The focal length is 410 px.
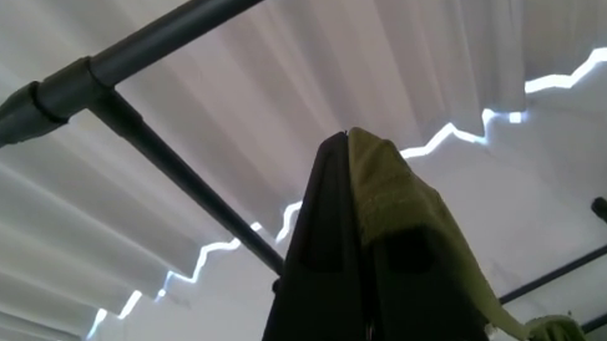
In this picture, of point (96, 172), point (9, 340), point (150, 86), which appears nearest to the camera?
point (150, 86)

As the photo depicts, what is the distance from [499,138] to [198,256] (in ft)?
3.936

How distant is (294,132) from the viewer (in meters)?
1.280

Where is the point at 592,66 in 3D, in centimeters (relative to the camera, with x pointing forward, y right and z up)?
(137.9, 102.6, 36.9)

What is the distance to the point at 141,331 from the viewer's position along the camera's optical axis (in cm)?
153.8

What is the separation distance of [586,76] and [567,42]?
0.176 meters

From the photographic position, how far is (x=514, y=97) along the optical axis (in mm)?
1357

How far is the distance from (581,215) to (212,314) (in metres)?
1.230

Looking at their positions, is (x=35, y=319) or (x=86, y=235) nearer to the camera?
(x=86, y=235)

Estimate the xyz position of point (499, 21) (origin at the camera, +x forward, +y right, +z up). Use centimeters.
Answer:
(113.7, 56.9, 43.3)

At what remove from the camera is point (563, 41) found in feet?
4.211

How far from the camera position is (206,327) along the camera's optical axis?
144.0 cm

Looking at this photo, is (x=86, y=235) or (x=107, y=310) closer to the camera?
(x=86, y=235)

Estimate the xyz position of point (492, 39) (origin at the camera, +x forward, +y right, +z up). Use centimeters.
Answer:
(118.4, 57.2, 39.7)

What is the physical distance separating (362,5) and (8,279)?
1.402 m

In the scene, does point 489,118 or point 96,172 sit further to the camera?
point 489,118

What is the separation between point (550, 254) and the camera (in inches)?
44.09

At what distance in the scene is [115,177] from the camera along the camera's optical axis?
1.227 m

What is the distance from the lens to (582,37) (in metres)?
1.290

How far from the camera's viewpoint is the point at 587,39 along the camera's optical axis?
1.301 metres

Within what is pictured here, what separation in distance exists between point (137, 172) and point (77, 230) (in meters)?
0.295

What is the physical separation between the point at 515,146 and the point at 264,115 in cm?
85.1

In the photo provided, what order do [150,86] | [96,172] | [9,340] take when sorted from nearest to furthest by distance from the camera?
[150,86] → [96,172] → [9,340]
